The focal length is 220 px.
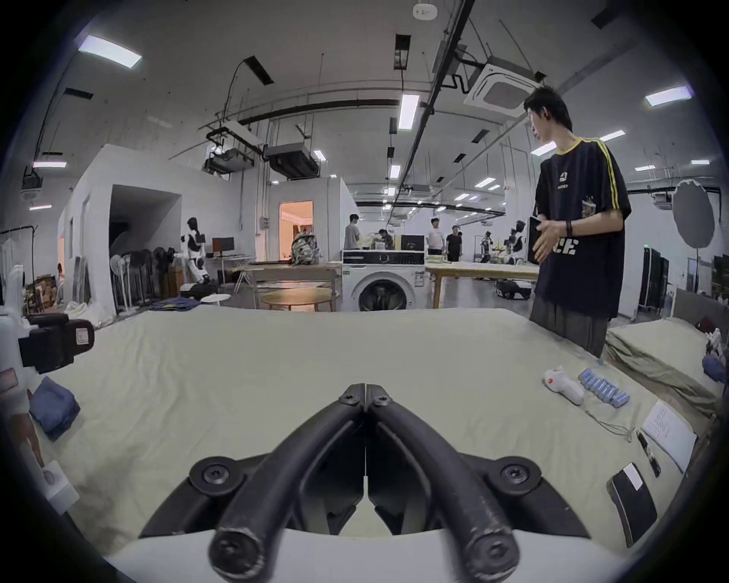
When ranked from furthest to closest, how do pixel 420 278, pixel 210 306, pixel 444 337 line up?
pixel 420 278, pixel 210 306, pixel 444 337

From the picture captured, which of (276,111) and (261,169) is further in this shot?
(261,169)

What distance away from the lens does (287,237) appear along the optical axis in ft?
22.08

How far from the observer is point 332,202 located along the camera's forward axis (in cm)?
611.5

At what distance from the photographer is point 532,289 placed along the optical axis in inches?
138.00

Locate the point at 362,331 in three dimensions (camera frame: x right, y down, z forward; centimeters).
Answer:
(-0.8, 14.6, 77.4)

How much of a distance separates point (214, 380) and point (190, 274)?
513.1 centimetres

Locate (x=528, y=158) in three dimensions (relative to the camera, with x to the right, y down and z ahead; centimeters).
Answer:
(497.1, -403.8, 444.8)

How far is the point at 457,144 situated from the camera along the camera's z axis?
6520 mm

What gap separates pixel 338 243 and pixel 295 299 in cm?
480.4

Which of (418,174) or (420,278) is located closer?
(420,278)

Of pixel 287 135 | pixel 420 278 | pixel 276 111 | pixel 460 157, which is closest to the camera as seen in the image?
pixel 420 278

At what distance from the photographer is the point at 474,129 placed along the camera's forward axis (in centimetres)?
529.3

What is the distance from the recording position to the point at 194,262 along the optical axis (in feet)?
10.04

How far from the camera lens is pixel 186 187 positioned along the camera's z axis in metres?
3.55

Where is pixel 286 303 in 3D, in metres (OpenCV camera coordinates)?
(-0.636, 0.099, 1.681)

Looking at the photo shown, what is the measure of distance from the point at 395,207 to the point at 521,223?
512.8 cm

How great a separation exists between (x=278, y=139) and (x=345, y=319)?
23.311 ft

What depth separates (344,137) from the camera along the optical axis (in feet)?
21.25

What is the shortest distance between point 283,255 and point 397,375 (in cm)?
686.7

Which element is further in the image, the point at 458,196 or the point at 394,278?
the point at 458,196

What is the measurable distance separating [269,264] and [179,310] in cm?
104.1

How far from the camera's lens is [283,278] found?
164.0 centimetres
